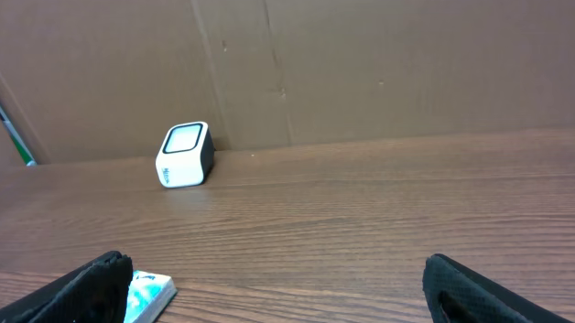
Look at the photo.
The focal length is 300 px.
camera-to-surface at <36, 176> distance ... 0.776 m.
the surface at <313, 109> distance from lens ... 0.621 m.
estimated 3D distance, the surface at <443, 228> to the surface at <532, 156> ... 0.236 m.
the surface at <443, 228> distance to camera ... 0.357 m.
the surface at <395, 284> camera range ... 0.299 m.
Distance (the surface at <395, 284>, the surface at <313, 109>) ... 0.400 m.
